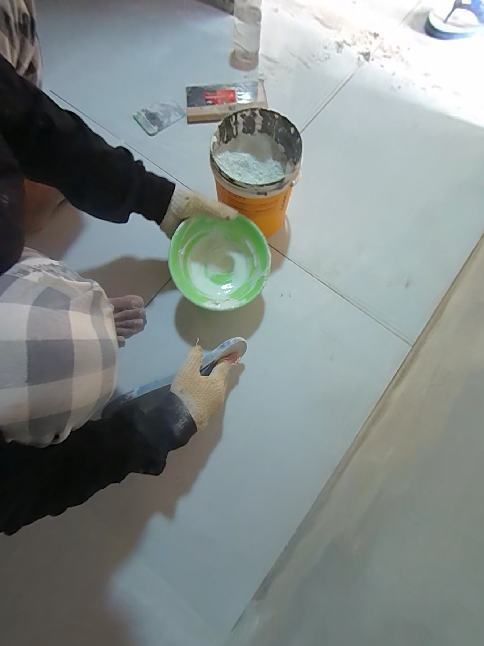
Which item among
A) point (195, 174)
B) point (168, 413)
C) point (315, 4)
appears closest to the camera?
point (168, 413)

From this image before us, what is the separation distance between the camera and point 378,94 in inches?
25.33

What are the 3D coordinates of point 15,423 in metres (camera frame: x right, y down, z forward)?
(-0.143, 0.063, 0.153)

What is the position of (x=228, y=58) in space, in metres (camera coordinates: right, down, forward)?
(-0.038, -0.746, 0.683)

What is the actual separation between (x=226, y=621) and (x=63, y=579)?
1.037ft

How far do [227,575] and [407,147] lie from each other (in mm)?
1008

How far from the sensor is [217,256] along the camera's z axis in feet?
1.542

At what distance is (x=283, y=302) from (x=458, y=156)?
57.6 centimetres

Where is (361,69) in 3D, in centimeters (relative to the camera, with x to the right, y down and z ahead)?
(32.4, -68.9, 65.9)

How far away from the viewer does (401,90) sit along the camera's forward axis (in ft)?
2.082

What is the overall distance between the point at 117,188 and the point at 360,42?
83.2 cm

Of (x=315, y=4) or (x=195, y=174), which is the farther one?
(x=315, y=4)

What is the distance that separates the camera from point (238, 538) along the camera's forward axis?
0.441 metres

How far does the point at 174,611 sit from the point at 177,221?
0.644 meters

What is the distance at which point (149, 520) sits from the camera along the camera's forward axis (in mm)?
419

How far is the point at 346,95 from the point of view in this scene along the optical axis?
0.664 m

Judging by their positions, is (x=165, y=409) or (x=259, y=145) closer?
(x=165, y=409)

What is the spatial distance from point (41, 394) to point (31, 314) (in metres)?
0.052

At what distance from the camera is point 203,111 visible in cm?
60.1

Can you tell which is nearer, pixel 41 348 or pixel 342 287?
pixel 41 348

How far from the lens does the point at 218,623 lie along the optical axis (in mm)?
388

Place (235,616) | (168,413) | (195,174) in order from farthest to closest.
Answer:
(195,174) > (235,616) > (168,413)

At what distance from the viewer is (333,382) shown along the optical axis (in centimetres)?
49.5
